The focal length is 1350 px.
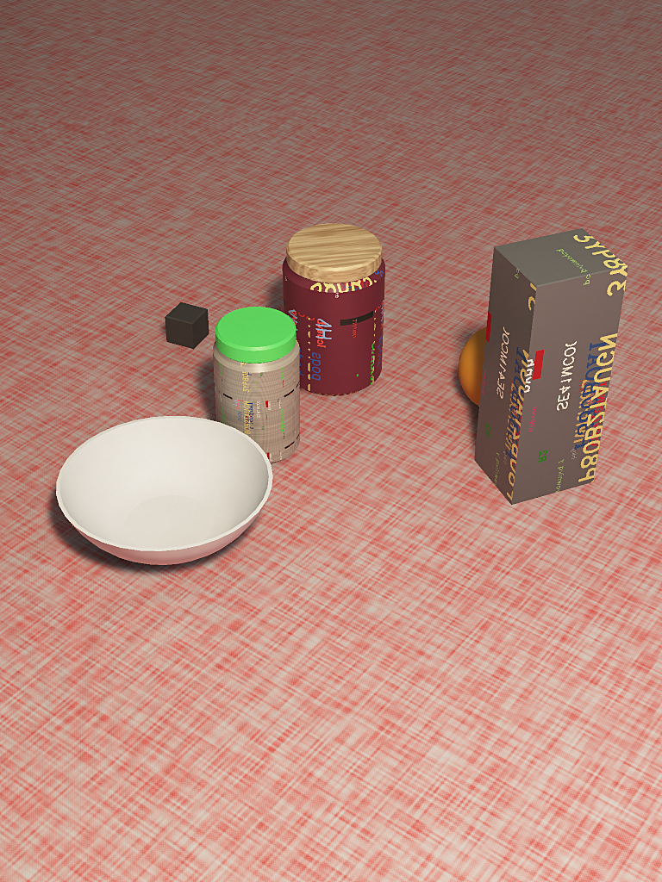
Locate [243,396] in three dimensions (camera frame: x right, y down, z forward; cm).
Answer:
(-6.8, -3.4, 104.2)

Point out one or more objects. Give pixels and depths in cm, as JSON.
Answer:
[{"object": "bowl", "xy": [165, 488], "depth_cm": 105.6}, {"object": "box", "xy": [547, 363], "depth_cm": 97.8}]

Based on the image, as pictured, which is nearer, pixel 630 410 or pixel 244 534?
pixel 244 534

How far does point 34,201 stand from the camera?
1.45m

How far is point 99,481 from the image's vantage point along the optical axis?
3.401 feet

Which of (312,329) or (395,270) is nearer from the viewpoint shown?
(312,329)

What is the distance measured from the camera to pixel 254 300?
1293mm

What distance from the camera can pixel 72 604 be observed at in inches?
37.80

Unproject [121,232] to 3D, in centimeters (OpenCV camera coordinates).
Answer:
(-21.8, -21.7, 139.9)

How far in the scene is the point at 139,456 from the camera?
3.472 ft

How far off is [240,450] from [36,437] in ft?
0.62

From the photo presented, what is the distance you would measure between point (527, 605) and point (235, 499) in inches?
9.32

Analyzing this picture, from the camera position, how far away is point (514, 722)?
34.50 inches

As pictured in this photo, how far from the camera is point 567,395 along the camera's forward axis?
3.301 feet

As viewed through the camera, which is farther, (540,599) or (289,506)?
(289,506)

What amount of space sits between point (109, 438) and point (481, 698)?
0.36 metres

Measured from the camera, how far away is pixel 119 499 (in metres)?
1.04

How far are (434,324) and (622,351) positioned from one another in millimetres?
175
